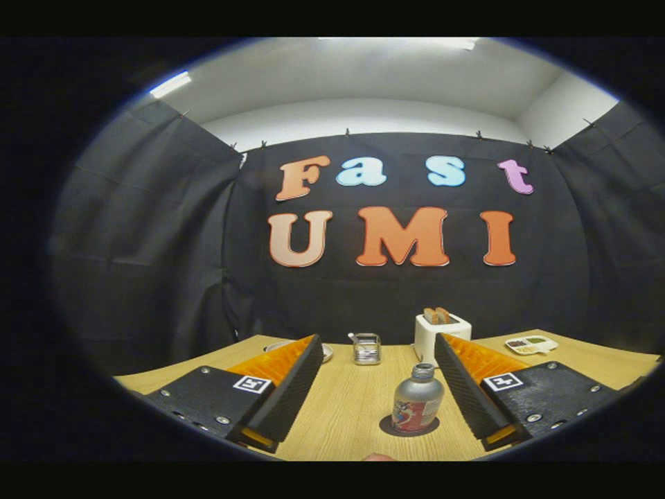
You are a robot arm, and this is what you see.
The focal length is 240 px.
<question>Of the white toaster near x=426, y=339 and pixel x=323, y=335, which lies nearer to the camera? Tell me briefly.</question>
<answer>the white toaster near x=426, y=339</answer>
<question>Compute the norm of the vector from pixel x=505, y=282 to the white toaster near x=426, y=339. Use millimetres. Roughly is fine. Tell me briefly.</question>
<answer>It comes to 521 mm.</answer>
<question>How far away from the viewer does the small plate near x=530, y=344 sit? Use millimetres. Roughly is fine. Tell me briefly.</question>
<answer>It's about 427 mm away.</answer>
